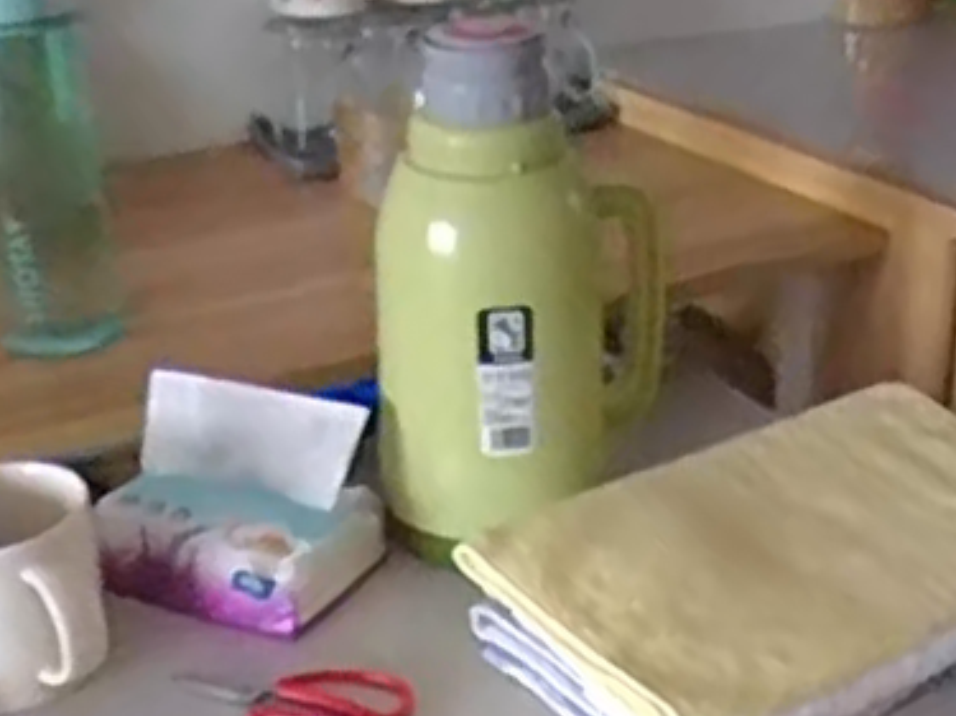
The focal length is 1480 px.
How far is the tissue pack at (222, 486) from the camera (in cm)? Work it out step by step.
Opposite edges: (94, 512), (384, 512)
True size: about 15.5 cm
Apparent size = 384 - 94 = 290 px
Distance = focal length * true size / apparent size = 1480 * 15.5 / 290 = 79.1 cm
